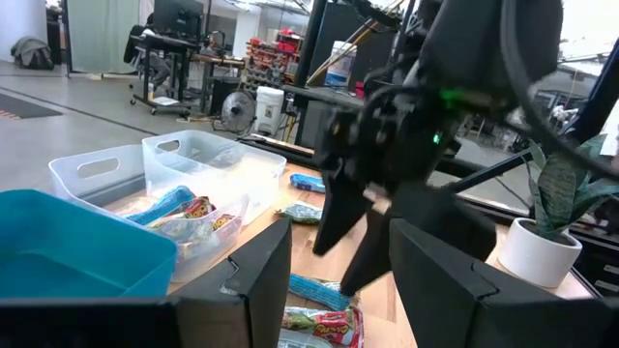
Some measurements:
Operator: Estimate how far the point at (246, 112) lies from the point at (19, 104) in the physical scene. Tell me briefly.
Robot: 2567 mm or so.
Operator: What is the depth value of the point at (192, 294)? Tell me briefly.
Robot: I'd estimate 57 mm.
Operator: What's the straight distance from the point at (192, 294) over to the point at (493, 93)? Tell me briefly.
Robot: Around 193 mm, point to point.
